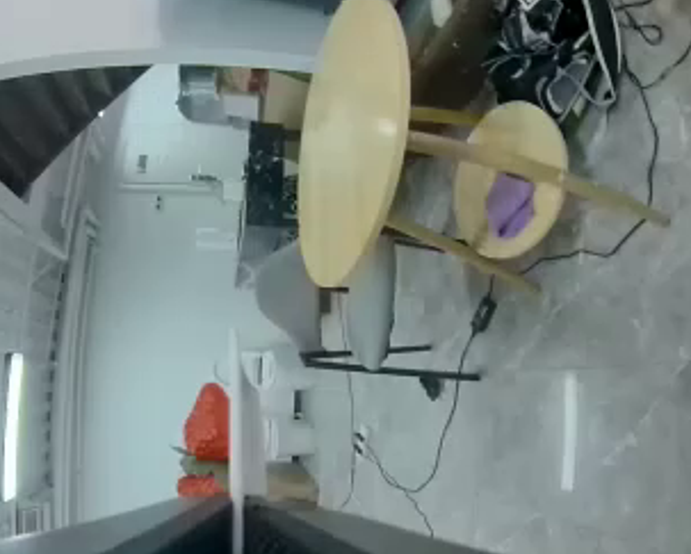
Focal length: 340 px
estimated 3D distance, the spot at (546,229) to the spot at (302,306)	0.87 m
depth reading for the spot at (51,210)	2.44 m
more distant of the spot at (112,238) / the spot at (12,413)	the spot at (112,238)
